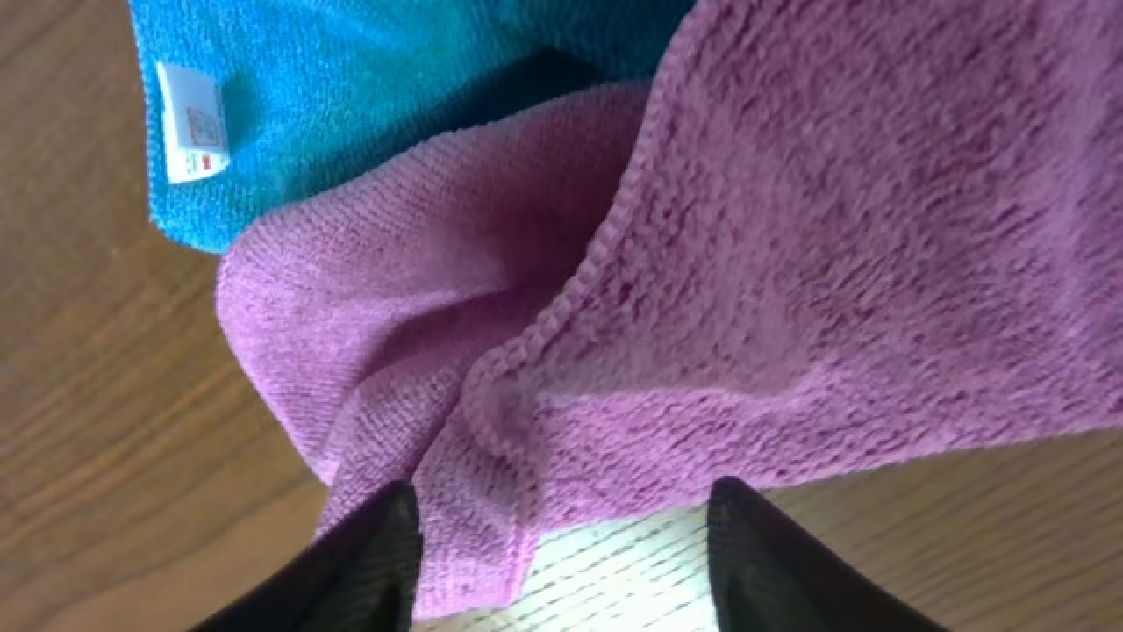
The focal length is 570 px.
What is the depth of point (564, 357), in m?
0.085
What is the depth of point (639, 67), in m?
0.115
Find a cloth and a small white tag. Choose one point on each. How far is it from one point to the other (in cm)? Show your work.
Cloth: at (832, 309), depth ≈ 10.5 cm
Small white tag: at (197, 151), depth ≈ 13.6 cm
Gap across the image ≈ 14.3 cm
Depth gap = 13.6 − 10.5 = 3.1 cm
Straight-line distance = √(gap across the image² + depth gap²) = √(14.3² + 3.1²) = 14.6 cm
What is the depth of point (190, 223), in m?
0.143
